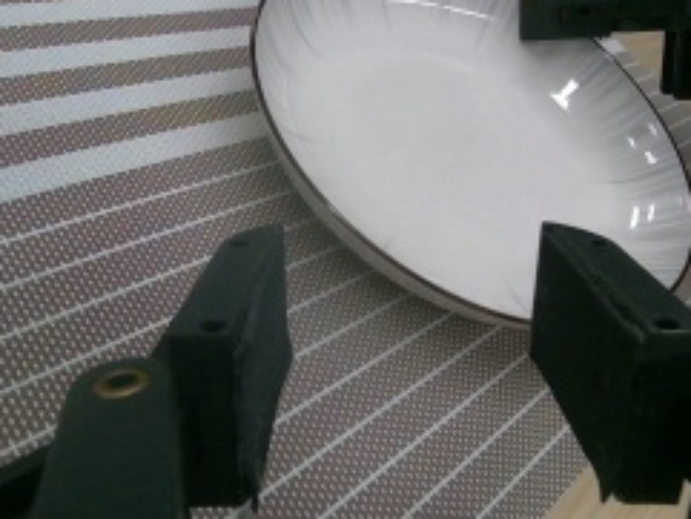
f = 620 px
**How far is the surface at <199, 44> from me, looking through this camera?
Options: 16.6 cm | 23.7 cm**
23.7 cm

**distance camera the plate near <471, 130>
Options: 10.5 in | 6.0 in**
10.5 in

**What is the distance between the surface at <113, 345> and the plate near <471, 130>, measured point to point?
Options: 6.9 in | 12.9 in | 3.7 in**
6.9 in

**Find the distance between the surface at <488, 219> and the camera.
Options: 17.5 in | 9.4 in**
9.4 in

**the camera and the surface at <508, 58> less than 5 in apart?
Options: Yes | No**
No

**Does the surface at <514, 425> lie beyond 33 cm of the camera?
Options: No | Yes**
No

